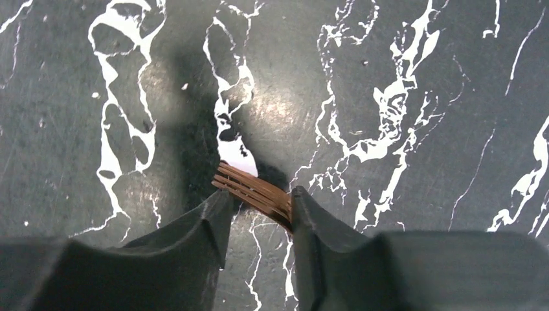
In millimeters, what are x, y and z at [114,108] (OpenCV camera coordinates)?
(-74, -23, 129)

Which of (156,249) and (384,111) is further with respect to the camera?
(384,111)

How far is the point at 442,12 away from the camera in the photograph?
0.512 feet

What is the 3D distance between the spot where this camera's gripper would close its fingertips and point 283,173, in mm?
18

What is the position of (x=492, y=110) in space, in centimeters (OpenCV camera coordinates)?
(14.4, -3.2, 18.3)

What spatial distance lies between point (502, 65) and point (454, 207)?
0.320ft

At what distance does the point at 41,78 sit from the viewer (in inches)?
4.68

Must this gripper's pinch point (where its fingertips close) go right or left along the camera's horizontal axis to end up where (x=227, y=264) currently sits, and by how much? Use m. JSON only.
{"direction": "left", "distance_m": 0.020}

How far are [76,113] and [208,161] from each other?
2.47 inches

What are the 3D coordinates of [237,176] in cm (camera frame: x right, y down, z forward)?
(-2.0, 1.0, 15.1)

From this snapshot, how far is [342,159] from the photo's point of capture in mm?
165

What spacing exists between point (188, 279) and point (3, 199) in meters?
0.12

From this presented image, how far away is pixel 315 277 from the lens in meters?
0.07

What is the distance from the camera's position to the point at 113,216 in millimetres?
142

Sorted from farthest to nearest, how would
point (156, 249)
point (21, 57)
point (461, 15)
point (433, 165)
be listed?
point (433, 165) > point (461, 15) > point (21, 57) > point (156, 249)

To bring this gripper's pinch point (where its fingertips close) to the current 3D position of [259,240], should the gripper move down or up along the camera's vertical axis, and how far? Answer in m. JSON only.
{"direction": "down", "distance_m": 0.031}

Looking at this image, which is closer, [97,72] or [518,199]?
[97,72]

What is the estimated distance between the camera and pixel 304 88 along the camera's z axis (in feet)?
0.49

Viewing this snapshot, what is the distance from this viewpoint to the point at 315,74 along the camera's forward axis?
0.485 feet

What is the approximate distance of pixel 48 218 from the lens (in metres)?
0.13

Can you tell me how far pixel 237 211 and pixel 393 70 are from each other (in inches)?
4.68

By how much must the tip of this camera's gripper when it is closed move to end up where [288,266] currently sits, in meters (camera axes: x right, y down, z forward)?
(0.016, 0.050, 0.027)

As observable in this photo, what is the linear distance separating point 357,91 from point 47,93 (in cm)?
14.9

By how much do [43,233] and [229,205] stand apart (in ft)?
0.30

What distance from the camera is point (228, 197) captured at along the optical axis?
0.14 meters

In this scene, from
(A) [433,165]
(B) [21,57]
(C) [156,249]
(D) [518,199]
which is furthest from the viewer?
(D) [518,199]

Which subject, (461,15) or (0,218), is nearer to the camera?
(0,218)
